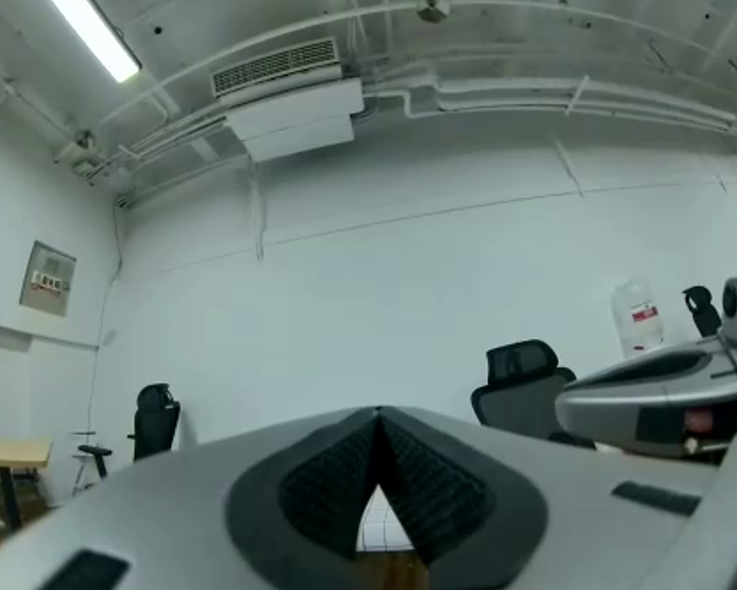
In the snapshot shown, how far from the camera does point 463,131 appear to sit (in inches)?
60.48

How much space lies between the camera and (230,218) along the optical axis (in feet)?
5.80

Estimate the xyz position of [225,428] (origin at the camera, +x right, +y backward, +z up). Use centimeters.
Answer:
(-91.0, -150.1, -85.8)

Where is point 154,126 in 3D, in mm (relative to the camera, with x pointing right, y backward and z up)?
(-1732, -1571, 1329)

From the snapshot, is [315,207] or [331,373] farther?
[315,207]

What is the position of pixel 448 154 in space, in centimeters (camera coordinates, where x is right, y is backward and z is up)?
(50.7, -152.8, 89.7)

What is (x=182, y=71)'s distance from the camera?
1165 millimetres

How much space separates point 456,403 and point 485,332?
0.39m

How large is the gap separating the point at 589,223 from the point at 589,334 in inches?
25.97

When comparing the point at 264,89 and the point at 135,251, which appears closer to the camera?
the point at 264,89

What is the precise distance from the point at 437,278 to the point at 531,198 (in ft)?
2.50

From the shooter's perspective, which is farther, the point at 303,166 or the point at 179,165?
the point at 179,165

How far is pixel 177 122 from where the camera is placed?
153.4 centimetres

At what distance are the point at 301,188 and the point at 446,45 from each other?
60.66 inches

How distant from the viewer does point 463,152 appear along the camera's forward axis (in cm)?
150.9

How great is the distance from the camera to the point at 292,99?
4.708 feet

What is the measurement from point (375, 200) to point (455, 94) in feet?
3.42

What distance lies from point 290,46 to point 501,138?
1466 mm

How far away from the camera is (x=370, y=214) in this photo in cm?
155.0

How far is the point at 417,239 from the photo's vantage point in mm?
1465

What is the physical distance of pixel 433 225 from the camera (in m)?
1.46
